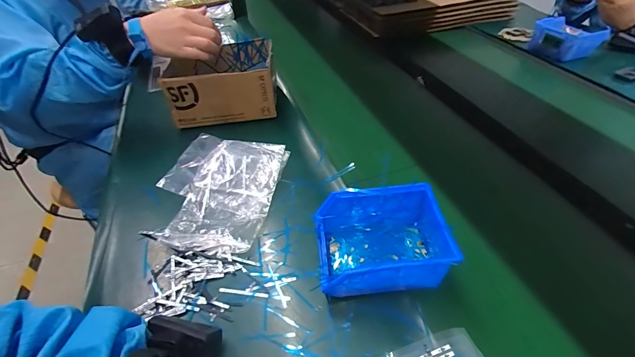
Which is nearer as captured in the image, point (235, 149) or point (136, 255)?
point (136, 255)

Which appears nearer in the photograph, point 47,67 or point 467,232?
point 47,67

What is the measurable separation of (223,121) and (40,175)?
71.5 centimetres

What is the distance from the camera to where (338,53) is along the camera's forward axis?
3.674 feet

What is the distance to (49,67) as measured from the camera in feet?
1.681

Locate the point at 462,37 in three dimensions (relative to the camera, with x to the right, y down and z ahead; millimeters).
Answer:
(435, -424, 946)

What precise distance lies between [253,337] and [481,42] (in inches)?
38.88

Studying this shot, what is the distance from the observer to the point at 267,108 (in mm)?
602

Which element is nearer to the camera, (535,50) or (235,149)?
(235,149)

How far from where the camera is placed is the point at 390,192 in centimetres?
37.5

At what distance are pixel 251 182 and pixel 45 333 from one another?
27.8cm

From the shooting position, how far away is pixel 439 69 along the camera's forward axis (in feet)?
2.977

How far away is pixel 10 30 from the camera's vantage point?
536mm

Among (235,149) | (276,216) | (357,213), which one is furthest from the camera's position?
(235,149)

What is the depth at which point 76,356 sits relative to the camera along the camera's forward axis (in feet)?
0.819

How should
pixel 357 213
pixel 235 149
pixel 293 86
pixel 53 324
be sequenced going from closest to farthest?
pixel 53 324
pixel 357 213
pixel 235 149
pixel 293 86

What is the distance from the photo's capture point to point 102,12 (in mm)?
488

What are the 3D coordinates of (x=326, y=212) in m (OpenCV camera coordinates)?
(0.011, 0.042, 0.391)

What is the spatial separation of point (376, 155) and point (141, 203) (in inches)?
20.83

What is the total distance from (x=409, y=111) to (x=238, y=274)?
1.848 feet

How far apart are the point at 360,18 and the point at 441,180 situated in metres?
0.588

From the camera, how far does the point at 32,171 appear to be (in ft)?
2.960

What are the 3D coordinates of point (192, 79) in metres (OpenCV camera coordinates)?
(-0.221, -0.175, 0.557)
